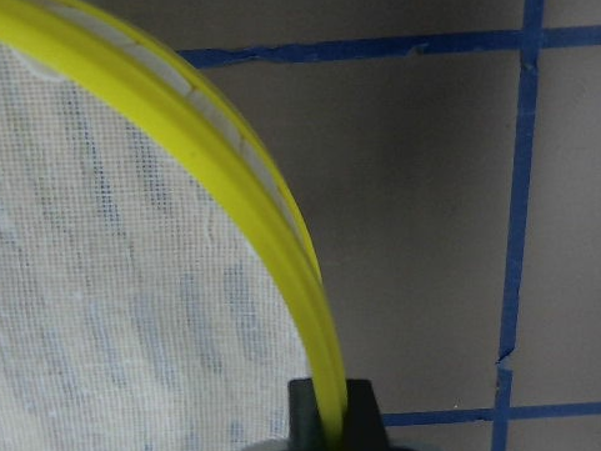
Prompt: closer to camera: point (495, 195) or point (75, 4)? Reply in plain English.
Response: Point (75, 4) sits closer.

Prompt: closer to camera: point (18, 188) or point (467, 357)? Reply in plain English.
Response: Point (18, 188) sits closer.

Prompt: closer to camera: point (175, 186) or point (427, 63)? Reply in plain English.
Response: Point (175, 186) sits closer.

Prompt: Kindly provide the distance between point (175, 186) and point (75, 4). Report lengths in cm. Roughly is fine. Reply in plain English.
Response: About 6cm, straight-line.

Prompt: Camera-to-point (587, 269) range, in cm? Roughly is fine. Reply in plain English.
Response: That's 34cm.

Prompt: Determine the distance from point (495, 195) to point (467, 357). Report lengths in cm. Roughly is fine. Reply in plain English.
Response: My estimate is 11cm.

